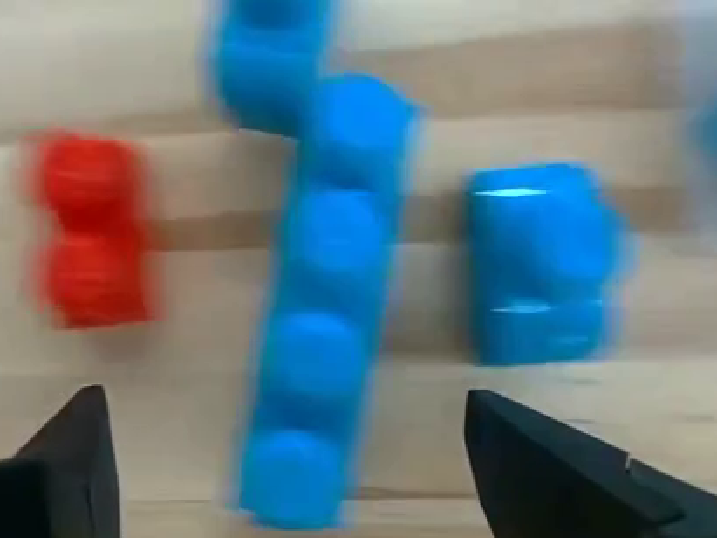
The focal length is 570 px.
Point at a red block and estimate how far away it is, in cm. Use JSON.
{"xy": [88, 180], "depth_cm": 17.5}
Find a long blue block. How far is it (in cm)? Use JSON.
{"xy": [273, 32], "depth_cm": 17.0}
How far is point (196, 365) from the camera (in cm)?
20.6
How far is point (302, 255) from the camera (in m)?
0.14
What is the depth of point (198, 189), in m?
0.21
